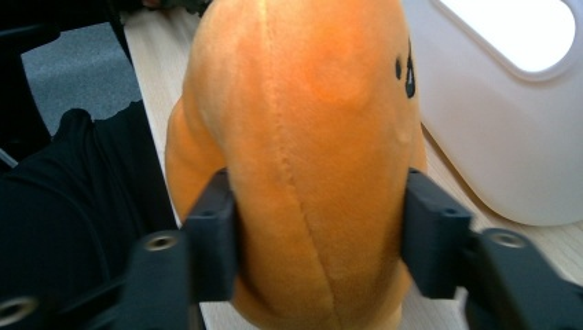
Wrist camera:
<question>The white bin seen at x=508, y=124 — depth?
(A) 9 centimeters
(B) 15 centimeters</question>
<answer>(B) 15 centimeters</answer>
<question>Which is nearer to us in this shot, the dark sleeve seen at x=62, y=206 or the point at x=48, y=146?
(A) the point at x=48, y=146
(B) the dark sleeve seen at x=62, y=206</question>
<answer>(B) the dark sleeve seen at x=62, y=206</answer>
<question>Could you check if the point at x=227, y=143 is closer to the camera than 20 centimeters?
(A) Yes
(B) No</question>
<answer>(A) Yes</answer>
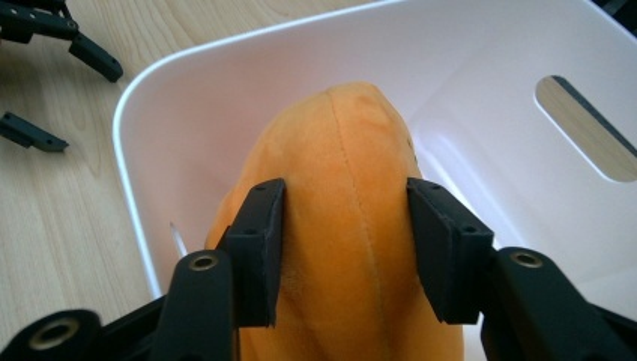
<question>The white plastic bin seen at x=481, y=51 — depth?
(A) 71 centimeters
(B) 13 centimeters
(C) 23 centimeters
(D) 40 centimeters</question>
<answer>(C) 23 centimeters</answer>
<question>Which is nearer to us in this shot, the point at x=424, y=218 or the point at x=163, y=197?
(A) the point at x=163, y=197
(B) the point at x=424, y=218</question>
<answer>(B) the point at x=424, y=218</answer>
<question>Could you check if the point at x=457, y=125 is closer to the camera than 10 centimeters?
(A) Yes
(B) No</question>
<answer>(B) No</answer>
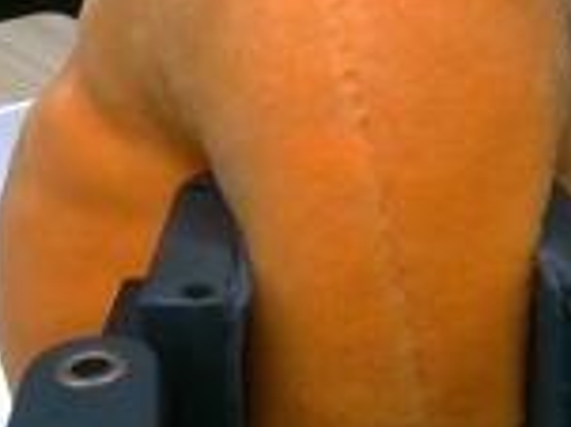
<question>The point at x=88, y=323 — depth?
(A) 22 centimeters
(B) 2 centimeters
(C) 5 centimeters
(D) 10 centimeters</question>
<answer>(D) 10 centimeters</answer>
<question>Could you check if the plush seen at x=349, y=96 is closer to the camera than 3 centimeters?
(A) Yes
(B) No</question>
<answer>(B) No</answer>
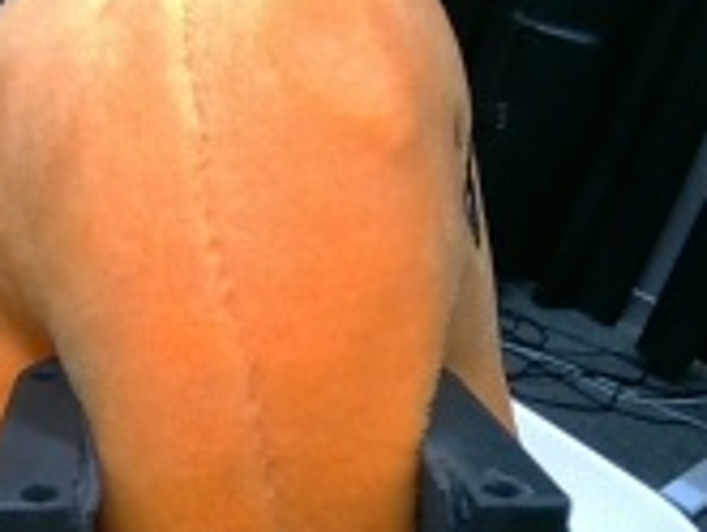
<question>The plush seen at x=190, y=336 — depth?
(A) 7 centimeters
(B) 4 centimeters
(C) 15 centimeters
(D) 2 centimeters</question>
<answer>(A) 7 centimeters</answer>
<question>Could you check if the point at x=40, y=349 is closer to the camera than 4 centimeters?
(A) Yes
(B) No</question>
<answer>(B) No</answer>
